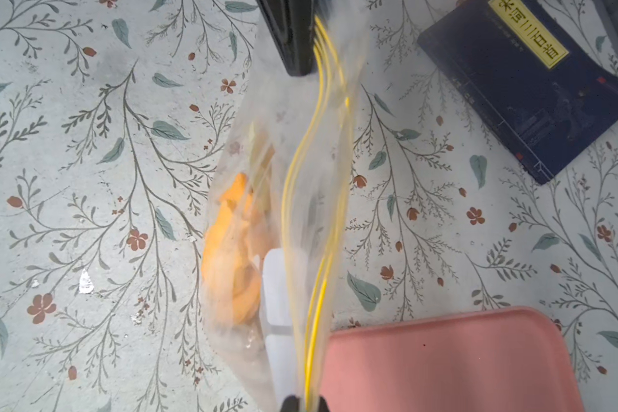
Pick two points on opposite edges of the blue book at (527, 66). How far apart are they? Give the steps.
Real span ~ 17.8 cm
Edge pixels: (468, 0), (594, 140)
Apparent span = sqrt((594 - 468)**2 + (140 - 0)**2) = 188 px
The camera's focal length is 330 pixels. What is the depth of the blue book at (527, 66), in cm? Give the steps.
Depth = focal length * real span / apparent span = 330 * 17.8 / 188 = 31.2 cm
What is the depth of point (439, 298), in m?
0.268
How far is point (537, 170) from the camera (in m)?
0.301
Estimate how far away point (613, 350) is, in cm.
27.8
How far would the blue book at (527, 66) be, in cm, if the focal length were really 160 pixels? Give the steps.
Depth = focal length * real span / apparent span = 160 * 17.8 / 188 = 15.1 cm
